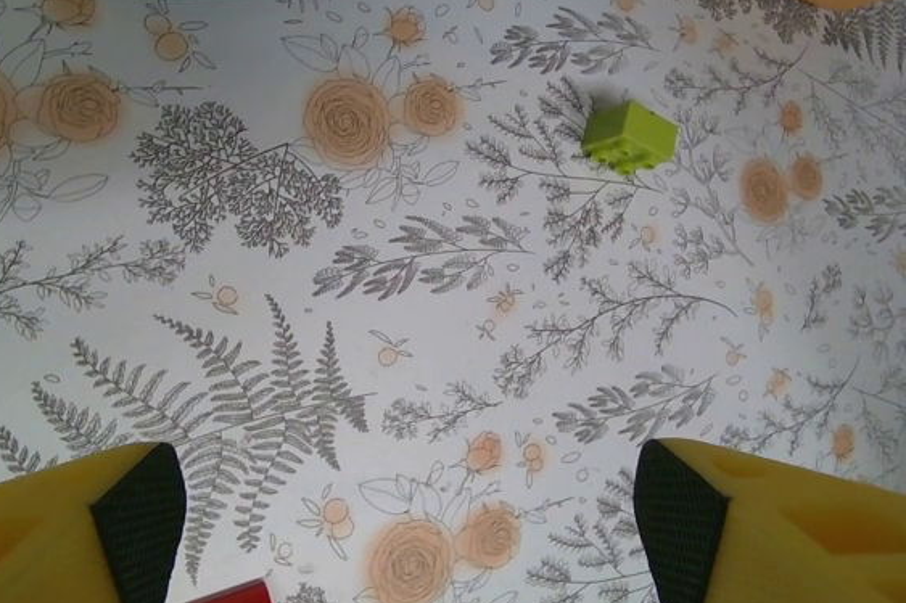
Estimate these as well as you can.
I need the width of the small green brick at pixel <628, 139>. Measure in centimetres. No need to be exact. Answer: Roughly 4 centimetres.
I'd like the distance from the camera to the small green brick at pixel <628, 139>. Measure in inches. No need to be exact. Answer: Its depth is about 12 inches.
